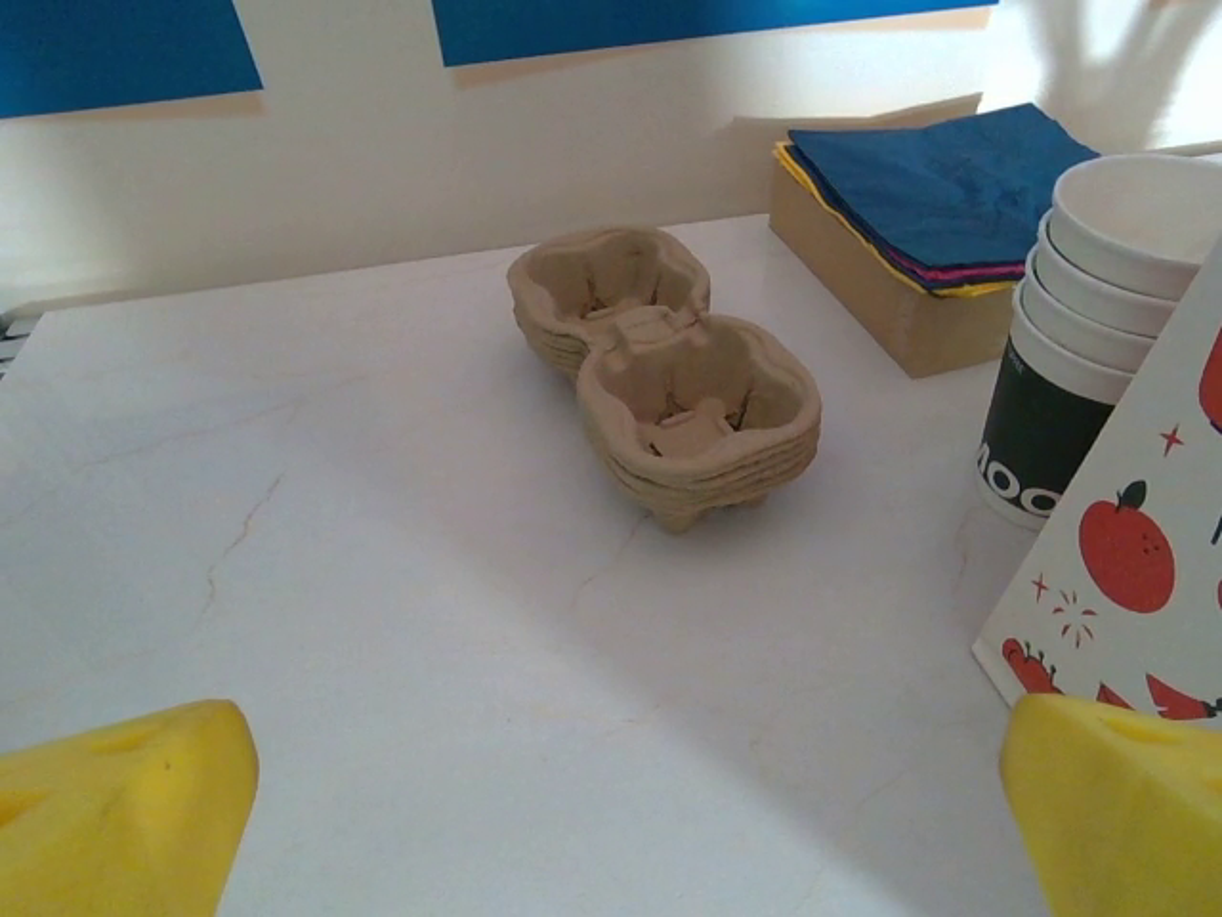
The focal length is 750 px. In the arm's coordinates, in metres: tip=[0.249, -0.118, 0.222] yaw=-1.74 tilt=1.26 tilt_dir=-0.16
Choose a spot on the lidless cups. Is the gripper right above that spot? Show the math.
Lidless cups: at (1127, 287)
Spot straight below the gripper: below the image
Error right in the image: about 0.182 m
Error up in the image: about 0.193 m
Image right, in the arm's axes = (cos(yaw), sin(yaw)) = (cos(-1.74), sin(-1.74)) = (-0.168, -0.986)
Image up, in the arm's axes = (-sin(yaw), cos(yaw)) = (0.986, -0.168)
Move = error right * image right + error up * image up = 0.182 * (-0.168, -0.986) + 0.193 * (0.986, -0.168) = (0.160, -0.212) m
Goal = tip + move = (0.249, -0.118) + (0.160, -0.212) = (0.409, -0.330) m
Distance to move = sqrt(0.160^2 + (-0.212)^2) = 0.266 m
Lined up (within 0.02 m)? 0.266 >= 0.02, so no
